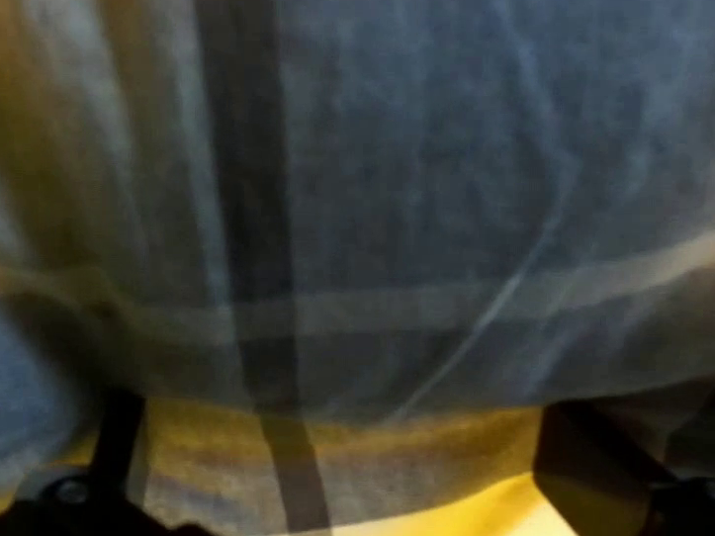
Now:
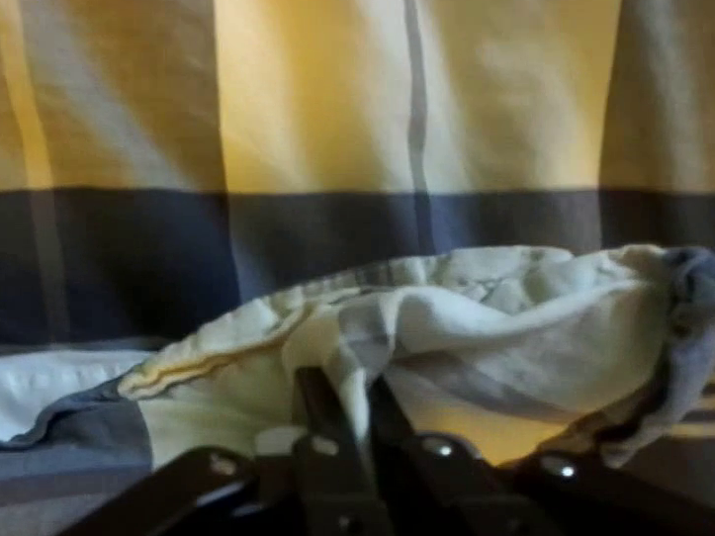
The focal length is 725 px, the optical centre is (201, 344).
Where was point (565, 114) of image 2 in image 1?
out of view
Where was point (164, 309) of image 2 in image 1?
out of view
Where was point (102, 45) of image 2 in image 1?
out of view
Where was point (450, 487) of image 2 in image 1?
on the gripper
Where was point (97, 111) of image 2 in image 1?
out of view
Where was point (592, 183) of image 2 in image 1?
out of view
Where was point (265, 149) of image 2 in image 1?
out of view
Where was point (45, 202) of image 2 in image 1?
out of view
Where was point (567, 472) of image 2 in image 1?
on the gripper
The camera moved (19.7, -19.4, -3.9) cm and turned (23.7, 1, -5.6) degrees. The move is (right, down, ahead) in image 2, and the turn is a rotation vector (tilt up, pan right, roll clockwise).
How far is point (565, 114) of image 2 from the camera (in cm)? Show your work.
Same point in image 1: out of view, so can't triangulate
Depth by eye ≈ 27.2 cm
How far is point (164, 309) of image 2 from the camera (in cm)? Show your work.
Same point in image 1: out of view, so can't triangulate
Depth by eye ≈ 29.2 cm
